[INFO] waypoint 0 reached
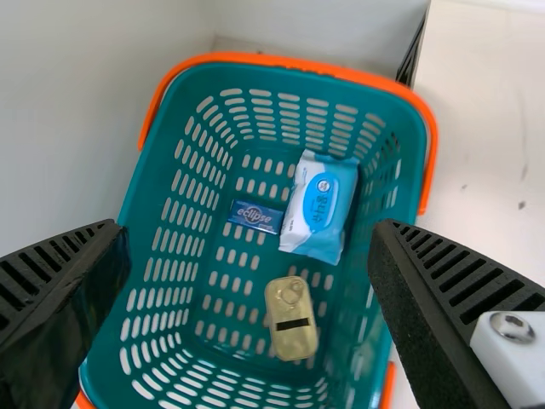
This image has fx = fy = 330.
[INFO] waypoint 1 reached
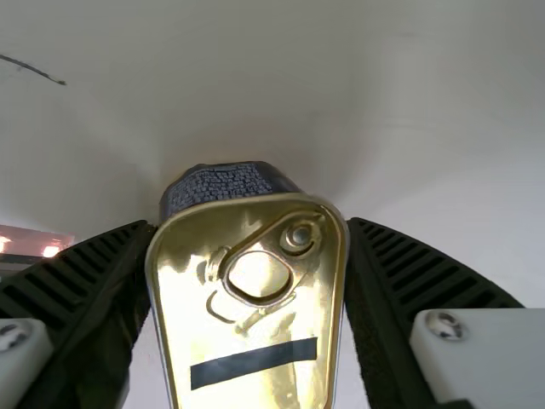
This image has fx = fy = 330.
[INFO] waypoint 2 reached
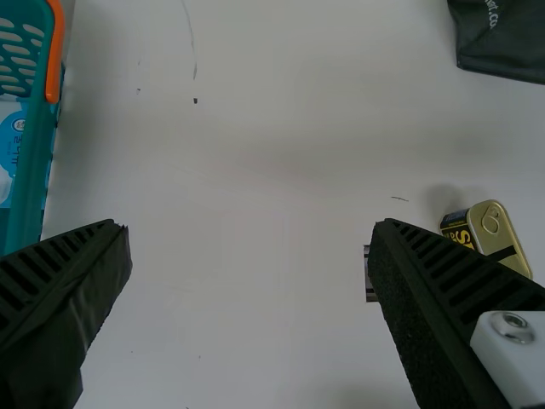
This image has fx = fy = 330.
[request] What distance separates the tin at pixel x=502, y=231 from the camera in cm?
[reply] 35.2 centimetres
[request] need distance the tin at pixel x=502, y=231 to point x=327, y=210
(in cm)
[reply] 18.8 centimetres
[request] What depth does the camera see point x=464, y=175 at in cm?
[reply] 42.0 centimetres
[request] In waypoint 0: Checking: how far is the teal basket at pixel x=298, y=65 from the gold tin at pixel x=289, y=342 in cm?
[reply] 32.4 centimetres
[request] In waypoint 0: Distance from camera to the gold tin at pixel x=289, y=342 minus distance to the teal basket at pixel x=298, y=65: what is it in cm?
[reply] 7.6 centimetres
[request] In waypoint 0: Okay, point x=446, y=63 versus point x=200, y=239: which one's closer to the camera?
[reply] Point x=446, y=63
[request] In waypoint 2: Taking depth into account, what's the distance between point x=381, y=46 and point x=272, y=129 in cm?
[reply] 20.2 centimetres
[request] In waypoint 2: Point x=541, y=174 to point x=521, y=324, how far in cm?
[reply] 49.7 centimetres
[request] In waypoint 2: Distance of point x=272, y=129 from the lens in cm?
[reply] 37.2 centimetres
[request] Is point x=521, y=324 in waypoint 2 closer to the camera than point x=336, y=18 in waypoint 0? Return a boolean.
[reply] True
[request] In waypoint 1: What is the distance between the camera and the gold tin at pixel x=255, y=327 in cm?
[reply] 9.7 centimetres
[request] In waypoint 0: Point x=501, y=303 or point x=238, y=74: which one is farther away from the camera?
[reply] Point x=238, y=74
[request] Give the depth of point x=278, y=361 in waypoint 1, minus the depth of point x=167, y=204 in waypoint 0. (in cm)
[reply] -26.3 centimetres
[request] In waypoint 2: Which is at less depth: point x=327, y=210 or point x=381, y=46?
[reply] Point x=327, y=210
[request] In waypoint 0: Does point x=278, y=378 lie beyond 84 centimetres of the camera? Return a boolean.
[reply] False
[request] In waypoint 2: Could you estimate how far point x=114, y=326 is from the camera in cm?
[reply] 29.1 centimetres
